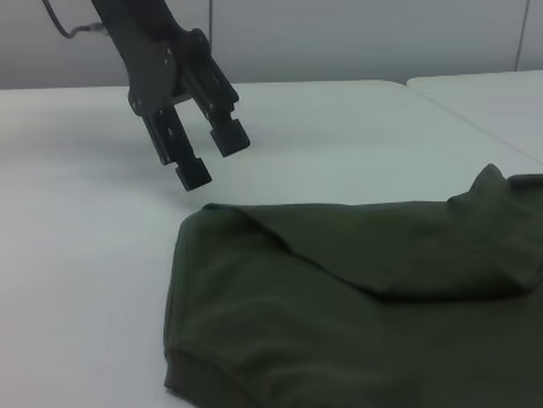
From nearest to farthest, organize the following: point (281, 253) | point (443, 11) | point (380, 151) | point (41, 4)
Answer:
point (281, 253) < point (380, 151) < point (41, 4) < point (443, 11)

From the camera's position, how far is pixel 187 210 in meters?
0.600

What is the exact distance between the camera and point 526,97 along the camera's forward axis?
36.01 inches

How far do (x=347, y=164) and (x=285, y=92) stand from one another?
21.3 cm

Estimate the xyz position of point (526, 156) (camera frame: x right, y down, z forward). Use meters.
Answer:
(0.233, -0.044, 0.738)

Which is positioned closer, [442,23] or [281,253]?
[281,253]

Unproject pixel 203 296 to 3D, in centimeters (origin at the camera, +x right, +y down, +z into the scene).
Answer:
(-3.9, 5.4, 47.9)

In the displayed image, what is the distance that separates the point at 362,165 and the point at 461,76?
0.355m

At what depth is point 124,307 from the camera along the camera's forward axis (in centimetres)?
47.2

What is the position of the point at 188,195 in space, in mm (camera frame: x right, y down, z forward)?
(-63, -7, 622)

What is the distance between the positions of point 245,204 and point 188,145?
0.060 meters

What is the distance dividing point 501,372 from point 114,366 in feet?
0.650

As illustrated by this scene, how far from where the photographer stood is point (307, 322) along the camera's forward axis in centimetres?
45.0

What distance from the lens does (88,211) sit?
588mm

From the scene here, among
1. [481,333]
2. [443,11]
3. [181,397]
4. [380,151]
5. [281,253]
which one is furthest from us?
[443,11]

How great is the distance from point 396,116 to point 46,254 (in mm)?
423

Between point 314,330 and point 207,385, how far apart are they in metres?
0.074

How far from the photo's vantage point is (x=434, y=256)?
53.0 cm

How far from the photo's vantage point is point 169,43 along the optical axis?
0.551 meters

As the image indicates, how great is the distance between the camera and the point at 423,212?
0.583m

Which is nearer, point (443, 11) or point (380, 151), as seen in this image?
point (380, 151)

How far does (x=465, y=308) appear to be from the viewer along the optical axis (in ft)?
1.562
